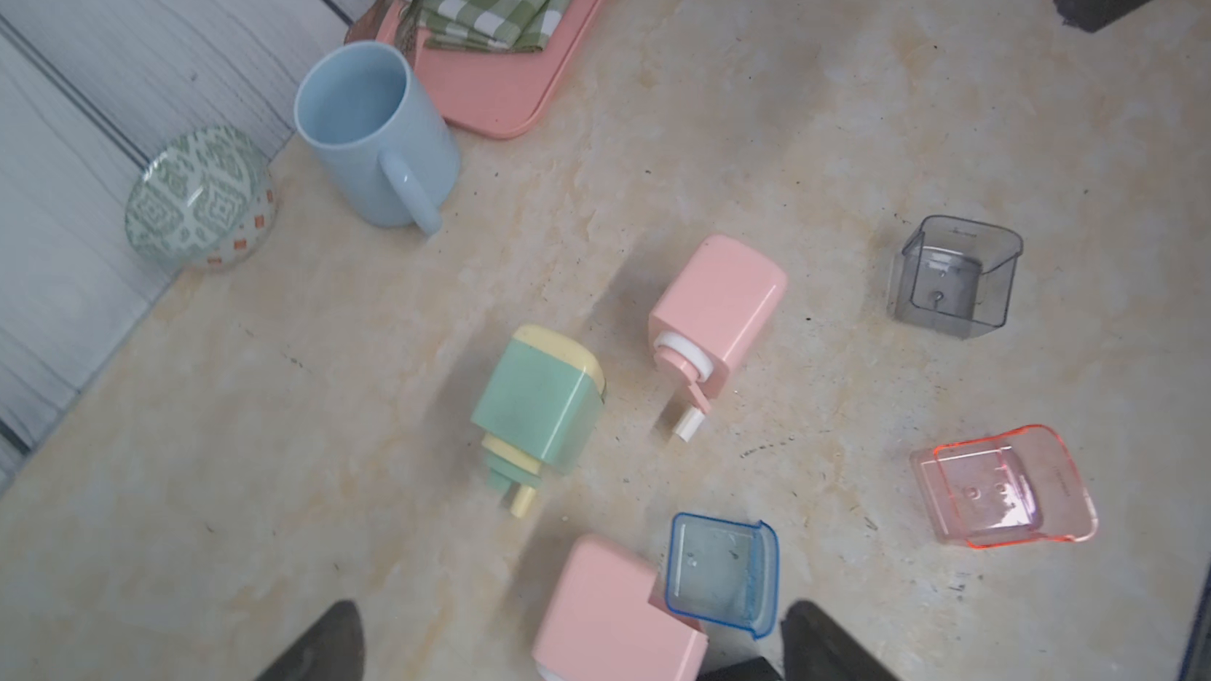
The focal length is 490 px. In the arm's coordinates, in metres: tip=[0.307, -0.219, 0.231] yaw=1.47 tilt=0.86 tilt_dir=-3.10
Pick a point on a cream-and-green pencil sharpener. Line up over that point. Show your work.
Cream-and-green pencil sharpener: pixel (543, 395)
Spot straight below the gripper: (613, 575)
Gap right in the image ≈ -0.030 m
Gap up in the image ≈ 0.080 m
Image right, in the arm's axes = (cos(yaw), sin(yaw)) = (cos(1.47), sin(1.47)) = (0.101, 0.995)
Image up, in the arm's axes = (-sin(yaw), cos(yaw)) = (-0.995, 0.101)
Move = gap right × image right + gap up × image up = -0.030 × (0.101, 0.995) + 0.080 × (-0.995, 0.101) = (-0.083, -0.022) m
Target = tip + move = (0.307, -0.219) + (-0.083, -0.022) = (0.224, -0.241) m
Distance to move = √((-0.083)² + (-0.022)²) = 0.086 m
Lined up already (within 0.02 m)? 0.086 ≥ 0.02, so no
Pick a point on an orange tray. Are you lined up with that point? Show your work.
Orange tray: pixel (490, 92)
Spot straight below the gripper: (613, 575)
Gap right in the image ≈ -0.091 m
Gap up in the image ≈ 0.354 m
Image right, in the arm's axes = (cos(yaw), sin(yaw)) = (cos(1.47), sin(1.47)) = (0.101, 0.995)
Image up, in the arm's axes = (-sin(yaw), cos(yaw)) = (-0.995, 0.101)
Move = gap right × image right + gap up × image up = -0.091 × (0.101, 0.995) + 0.354 × (-0.995, 0.101) = (-0.361, -0.055) m
Target = tip + move = (0.307, -0.219) + (-0.361, -0.055) = (-0.054, -0.274) m
Distance to move = √((-0.361)² + (-0.055)²) = 0.365 m
Lined up (within 0.02 m)? 0.365 ≥ 0.02, so no
